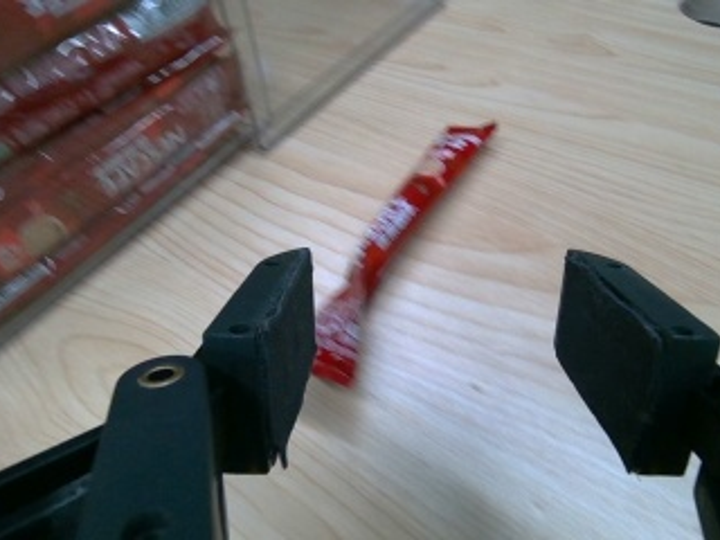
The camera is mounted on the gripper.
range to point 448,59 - 10.9 inches
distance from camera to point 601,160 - 8.5 inches
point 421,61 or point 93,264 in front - point 93,264
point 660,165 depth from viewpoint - 8.3 inches
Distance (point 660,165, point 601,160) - 1.0 inches
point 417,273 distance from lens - 7.2 inches
